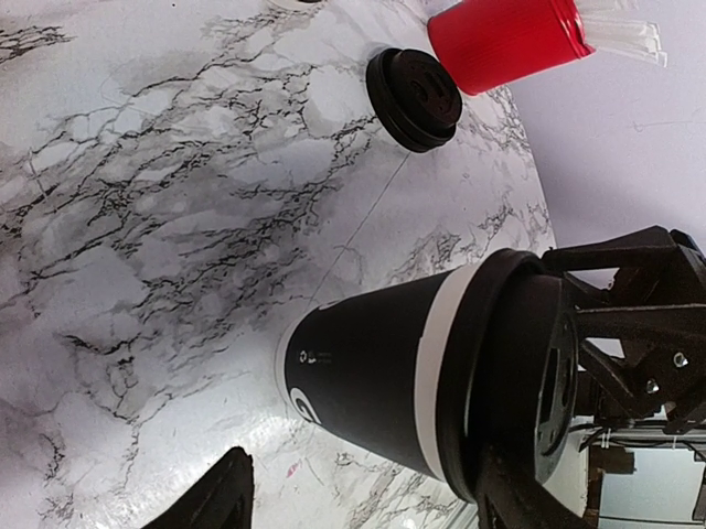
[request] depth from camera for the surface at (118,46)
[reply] 12.9cm
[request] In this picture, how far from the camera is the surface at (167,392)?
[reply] 13.6cm
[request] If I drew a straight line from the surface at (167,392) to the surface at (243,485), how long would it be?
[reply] 7.1cm
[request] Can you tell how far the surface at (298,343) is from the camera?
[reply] 15.6cm
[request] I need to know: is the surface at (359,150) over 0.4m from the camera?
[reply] No
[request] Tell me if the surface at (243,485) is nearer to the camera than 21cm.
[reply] Yes
